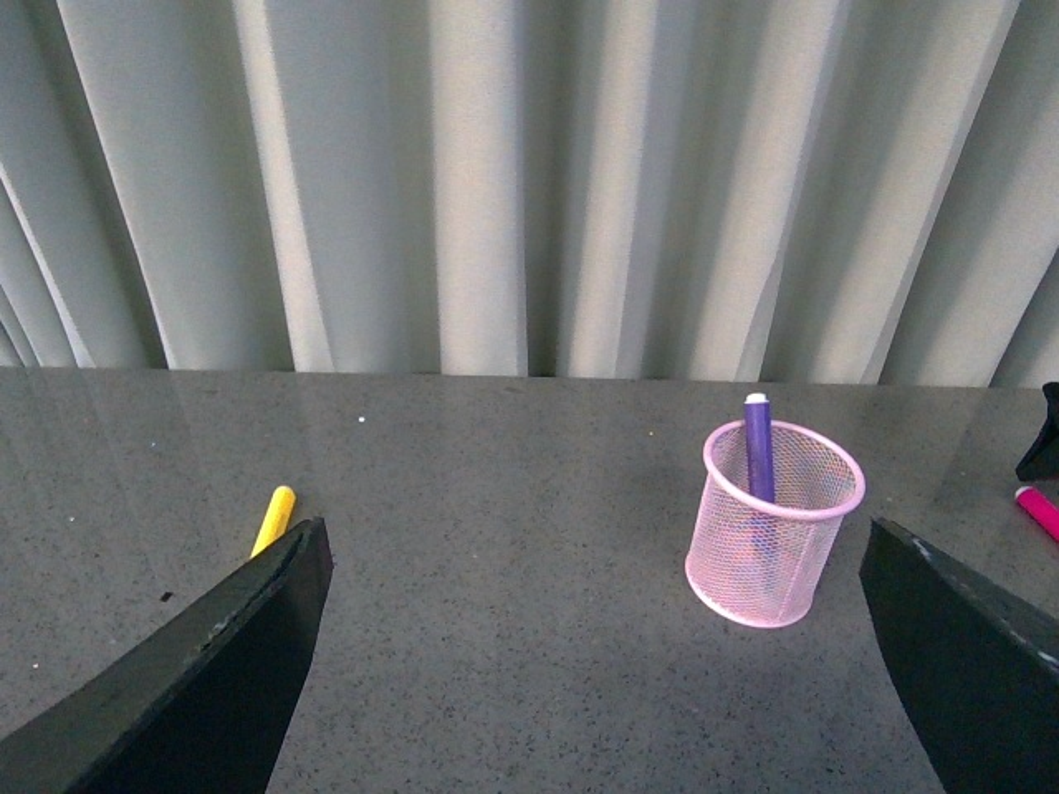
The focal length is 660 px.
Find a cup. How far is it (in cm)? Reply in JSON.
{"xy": [780, 531], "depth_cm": 35.6}
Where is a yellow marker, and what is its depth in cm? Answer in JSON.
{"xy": [272, 518], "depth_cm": 45.3}
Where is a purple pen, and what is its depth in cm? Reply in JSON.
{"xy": [757, 447], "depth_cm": 40.2}
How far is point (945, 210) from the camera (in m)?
0.605
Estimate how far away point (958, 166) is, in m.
0.584
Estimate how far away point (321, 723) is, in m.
0.336
